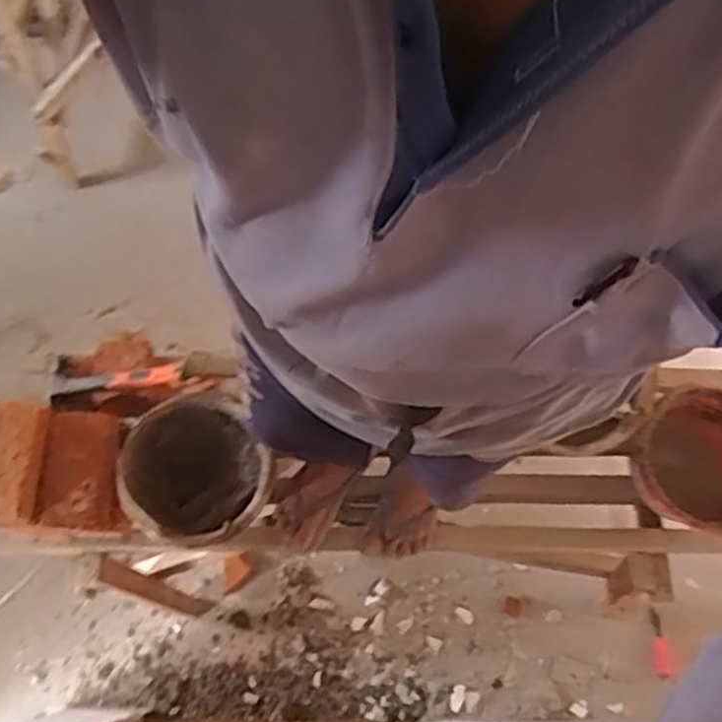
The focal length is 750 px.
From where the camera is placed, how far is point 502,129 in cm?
21.5

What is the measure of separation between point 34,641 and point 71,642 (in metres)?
0.10

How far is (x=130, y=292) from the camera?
2.43 m

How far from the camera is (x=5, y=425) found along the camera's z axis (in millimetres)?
1190

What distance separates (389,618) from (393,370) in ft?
5.95

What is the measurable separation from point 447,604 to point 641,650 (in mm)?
505

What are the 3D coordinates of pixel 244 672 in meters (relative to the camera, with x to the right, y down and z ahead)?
(-0.311, 0.832, 1.992)

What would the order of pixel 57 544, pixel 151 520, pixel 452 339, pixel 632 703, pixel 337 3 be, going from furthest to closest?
pixel 632 703
pixel 57 544
pixel 151 520
pixel 452 339
pixel 337 3

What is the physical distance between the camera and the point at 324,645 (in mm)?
2018

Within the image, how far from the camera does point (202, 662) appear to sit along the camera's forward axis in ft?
6.59

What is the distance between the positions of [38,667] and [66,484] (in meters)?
1.08

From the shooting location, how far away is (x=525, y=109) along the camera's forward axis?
0.687ft

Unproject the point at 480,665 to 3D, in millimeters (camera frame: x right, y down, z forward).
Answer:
(315, 804, 1983)

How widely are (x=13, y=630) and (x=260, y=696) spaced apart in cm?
70.2

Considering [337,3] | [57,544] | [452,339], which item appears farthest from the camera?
[57,544]

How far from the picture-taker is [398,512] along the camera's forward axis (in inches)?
50.96

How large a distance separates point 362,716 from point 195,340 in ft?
3.88

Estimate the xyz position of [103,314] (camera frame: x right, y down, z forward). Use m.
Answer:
(-0.807, -0.145, 2.355)

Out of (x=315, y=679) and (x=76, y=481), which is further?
(x=315, y=679)

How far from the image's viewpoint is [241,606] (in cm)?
204.5

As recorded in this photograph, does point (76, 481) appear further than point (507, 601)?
No

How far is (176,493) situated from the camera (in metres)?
1.26

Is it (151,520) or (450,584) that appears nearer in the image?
(151,520)
